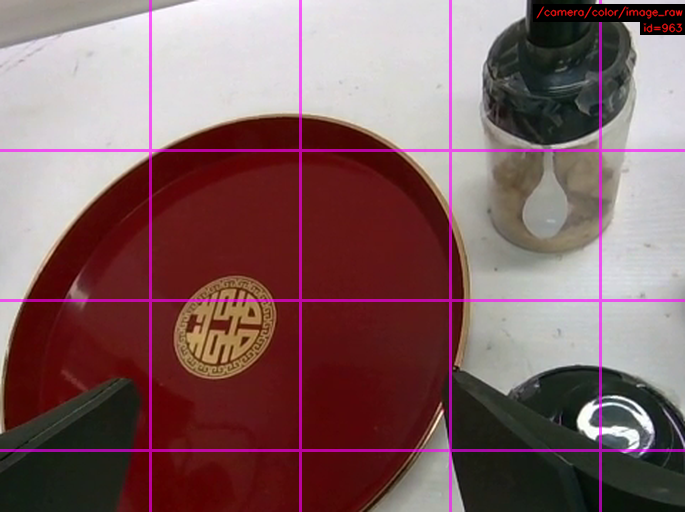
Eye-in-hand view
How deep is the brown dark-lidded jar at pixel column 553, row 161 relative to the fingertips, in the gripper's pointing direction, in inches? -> 5.0
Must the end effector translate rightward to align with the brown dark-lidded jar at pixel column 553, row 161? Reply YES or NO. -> YES.
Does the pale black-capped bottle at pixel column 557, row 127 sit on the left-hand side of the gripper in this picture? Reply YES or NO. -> NO.
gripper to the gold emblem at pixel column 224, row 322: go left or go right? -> left
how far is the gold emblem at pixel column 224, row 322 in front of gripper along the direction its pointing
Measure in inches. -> 5.6
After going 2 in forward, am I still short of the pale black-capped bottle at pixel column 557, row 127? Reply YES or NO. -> YES.
